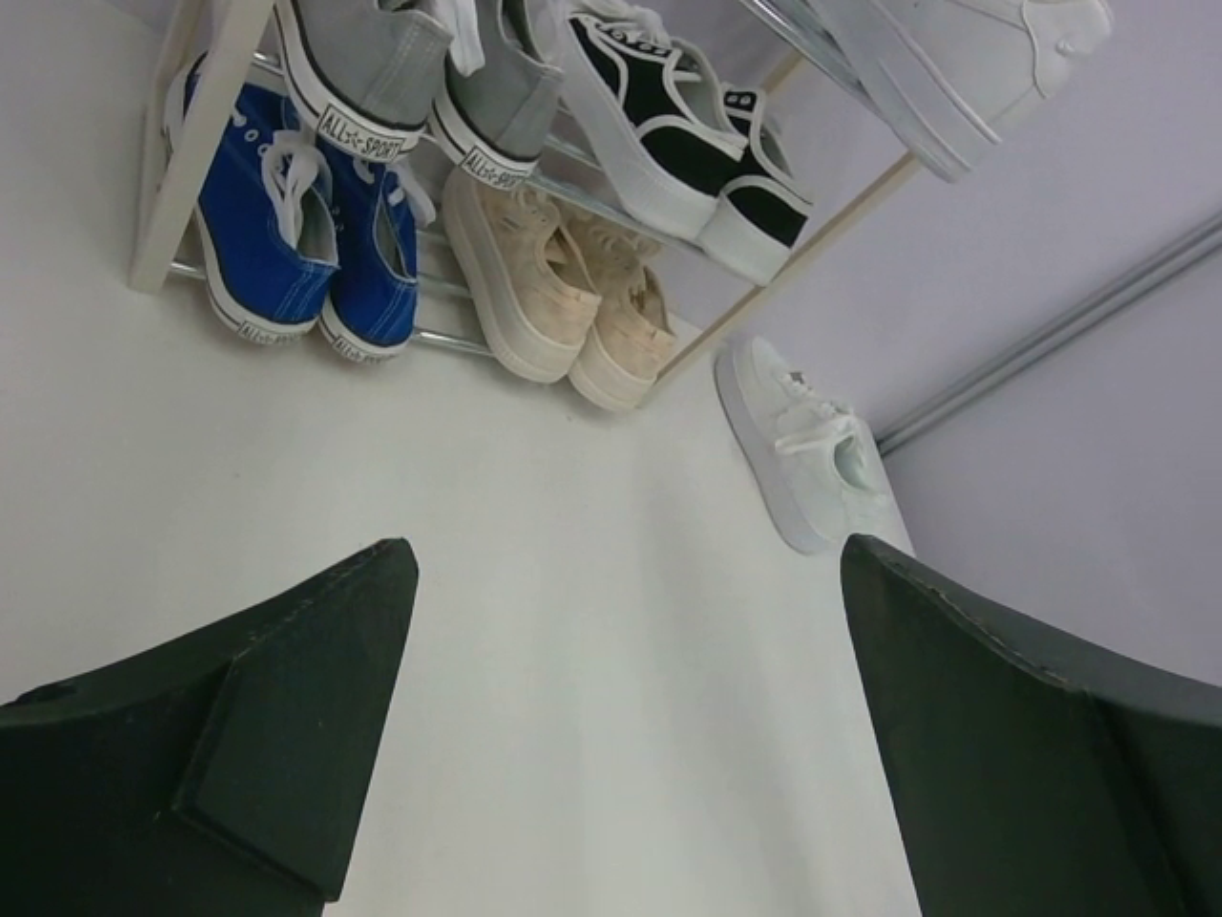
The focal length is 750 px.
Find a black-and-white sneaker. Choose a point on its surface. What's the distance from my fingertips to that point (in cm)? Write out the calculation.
Where the fingertips would meet: pixel (625, 555), depth: about 14.9 cm
Black-and-white sneaker: pixel (642, 90), depth: about 52.0 cm
Forward = object depth - fingertip depth = 52.0 - 14.9 = 37.1 cm
Right of the fingertips: about 1.4 cm
Down from the fingertips: about -27.8 cm
Total distance = sqrt(forward^2 + right^2 + down^2) = sqrt(37.1^2 + 1.4^2 + (-27.8)^2) = 46.4 cm
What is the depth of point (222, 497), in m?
0.440
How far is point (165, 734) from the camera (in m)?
0.071
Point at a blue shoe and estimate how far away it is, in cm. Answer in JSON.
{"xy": [264, 220], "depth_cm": 45.8}
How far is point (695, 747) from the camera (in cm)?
57.5
